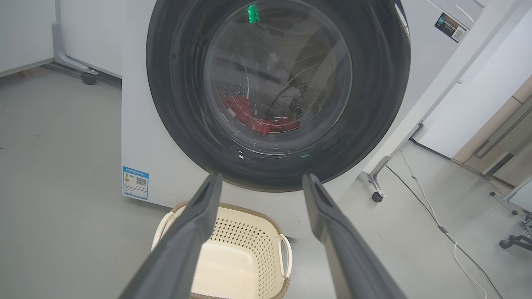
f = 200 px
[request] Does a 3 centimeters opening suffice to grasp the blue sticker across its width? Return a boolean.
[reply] false
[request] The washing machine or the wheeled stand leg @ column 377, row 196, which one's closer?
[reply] the washing machine
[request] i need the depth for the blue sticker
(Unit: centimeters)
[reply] about 52.0 centimeters
